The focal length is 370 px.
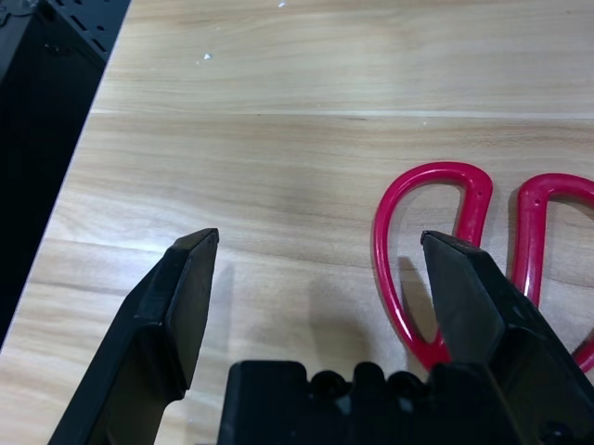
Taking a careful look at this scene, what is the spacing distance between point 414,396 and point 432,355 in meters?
0.078

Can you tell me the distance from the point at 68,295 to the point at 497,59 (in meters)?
0.232

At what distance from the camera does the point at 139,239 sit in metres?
0.181

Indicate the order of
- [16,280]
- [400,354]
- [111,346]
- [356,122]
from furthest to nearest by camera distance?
[16,280]
[356,122]
[400,354]
[111,346]

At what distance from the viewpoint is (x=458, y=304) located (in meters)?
0.100

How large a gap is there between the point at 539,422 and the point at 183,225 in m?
0.152

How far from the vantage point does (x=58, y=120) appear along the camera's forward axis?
46.3 cm

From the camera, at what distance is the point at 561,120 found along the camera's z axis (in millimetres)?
151

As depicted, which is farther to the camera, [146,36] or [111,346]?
[146,36]

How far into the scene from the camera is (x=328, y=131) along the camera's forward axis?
17.5 centimetres

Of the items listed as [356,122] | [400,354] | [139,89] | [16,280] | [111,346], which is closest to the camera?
[111,346]

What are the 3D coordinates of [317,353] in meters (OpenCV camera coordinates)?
(0.009, 0.052, 0.145)

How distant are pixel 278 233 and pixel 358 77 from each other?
87mm

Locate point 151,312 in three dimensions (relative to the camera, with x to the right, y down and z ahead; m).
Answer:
(-0.032, 0.020, 0.081)

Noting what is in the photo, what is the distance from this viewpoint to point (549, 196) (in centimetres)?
13.9

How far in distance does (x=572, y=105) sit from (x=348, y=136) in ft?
0.306

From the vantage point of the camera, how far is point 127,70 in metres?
0.222

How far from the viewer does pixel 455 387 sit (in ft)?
0.199

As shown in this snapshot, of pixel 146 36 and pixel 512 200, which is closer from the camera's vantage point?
pixel 512 200

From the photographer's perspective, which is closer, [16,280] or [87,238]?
[87,238]

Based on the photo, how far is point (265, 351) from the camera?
0.149 meters

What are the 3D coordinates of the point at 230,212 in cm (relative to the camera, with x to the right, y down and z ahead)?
(-3.1, -0.5, 17.4)

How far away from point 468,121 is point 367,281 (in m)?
0.083
